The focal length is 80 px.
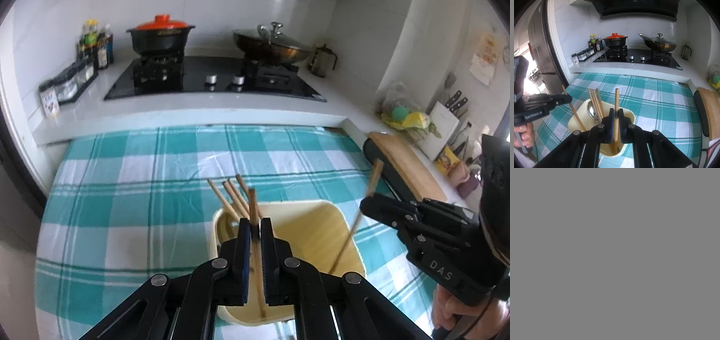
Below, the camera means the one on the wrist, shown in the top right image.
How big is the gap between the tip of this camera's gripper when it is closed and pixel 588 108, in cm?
13.9

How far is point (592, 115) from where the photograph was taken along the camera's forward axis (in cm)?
23.7

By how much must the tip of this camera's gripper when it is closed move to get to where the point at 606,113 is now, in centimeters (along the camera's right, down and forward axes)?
(-2.7, 3.7, 10.2)

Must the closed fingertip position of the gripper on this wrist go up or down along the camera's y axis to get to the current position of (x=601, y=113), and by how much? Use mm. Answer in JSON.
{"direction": "down", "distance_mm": 35}

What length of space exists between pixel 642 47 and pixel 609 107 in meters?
0.901

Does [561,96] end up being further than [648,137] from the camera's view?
Yes

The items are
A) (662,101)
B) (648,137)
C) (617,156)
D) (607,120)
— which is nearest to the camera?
(648,137)

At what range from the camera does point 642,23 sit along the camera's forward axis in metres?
0.643

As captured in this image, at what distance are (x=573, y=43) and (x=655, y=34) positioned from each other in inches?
36.21

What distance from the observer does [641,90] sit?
411 millimetres

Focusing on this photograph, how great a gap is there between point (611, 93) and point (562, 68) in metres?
0.555

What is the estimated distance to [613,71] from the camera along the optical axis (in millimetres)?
541

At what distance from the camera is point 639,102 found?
1.178 feet

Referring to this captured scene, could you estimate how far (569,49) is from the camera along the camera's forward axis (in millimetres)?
615

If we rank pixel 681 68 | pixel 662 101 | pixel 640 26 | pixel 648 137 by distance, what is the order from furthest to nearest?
1. pixel 640 26
2. pixel 681 68
3. pixel 662 101
4. pixel 648 137

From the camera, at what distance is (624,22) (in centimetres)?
69.8

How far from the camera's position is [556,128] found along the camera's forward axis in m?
0.280

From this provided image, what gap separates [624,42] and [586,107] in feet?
2.226

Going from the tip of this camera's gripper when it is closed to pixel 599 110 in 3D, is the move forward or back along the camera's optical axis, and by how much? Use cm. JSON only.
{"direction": "forward", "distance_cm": 9.5}

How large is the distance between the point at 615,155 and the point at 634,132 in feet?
0.344

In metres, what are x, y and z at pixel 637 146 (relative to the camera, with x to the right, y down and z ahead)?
(0.018, 0.046, 0.051)

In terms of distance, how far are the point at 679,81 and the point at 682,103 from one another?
0.595 ft

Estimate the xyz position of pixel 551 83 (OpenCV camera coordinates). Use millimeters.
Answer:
(-999, -94, 940)

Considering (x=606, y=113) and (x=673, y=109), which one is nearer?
(x=606, y=113)

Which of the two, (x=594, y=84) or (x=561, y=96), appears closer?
(x=561, y=96)

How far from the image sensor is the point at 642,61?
0.545 m

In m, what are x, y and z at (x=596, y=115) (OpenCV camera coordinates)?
(-0.061, 0.082, 0.236)
